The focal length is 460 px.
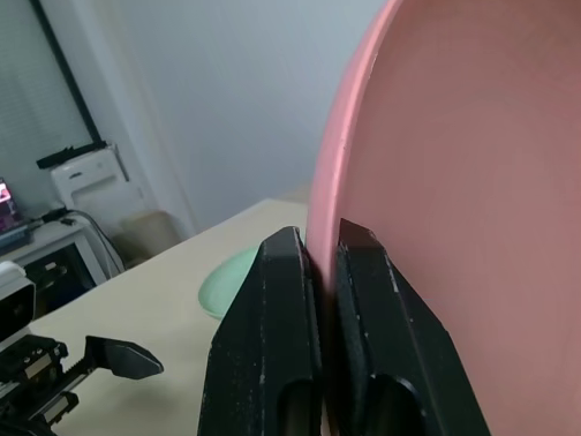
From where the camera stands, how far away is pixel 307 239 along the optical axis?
0.277ft

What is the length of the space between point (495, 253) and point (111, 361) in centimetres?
30.2

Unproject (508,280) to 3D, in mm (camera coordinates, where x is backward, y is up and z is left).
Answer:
(-154, -21, -73)

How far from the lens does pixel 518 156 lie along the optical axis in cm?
16.1

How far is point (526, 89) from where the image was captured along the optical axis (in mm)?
162

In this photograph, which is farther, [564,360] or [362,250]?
[564,360]

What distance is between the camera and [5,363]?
12.20 inches

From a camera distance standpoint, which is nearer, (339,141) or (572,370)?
(339,141)

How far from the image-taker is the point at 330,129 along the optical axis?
0.09 m

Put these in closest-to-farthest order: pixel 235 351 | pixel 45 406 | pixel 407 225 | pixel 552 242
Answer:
1. pixel 235 351
2. pixel 407 225
3. pixel 552 242
4. pixel 45 406

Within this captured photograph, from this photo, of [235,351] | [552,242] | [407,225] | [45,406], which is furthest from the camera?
[45,406]

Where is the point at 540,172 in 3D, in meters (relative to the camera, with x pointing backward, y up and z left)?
(-0.169, 0.017, -0.091)

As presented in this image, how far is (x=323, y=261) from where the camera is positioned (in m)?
0.08

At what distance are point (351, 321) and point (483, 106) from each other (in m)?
0.11

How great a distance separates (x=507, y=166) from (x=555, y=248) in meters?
0.04

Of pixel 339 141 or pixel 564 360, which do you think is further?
pixel 564 360

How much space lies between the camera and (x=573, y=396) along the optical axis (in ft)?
0.54

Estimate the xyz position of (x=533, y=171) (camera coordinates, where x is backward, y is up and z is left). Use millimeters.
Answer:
(-167, 17, -87)

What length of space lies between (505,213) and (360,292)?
0.348 ft

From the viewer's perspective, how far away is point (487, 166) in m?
0.15

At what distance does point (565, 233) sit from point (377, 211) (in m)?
0.10

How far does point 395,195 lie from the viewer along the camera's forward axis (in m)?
0.12
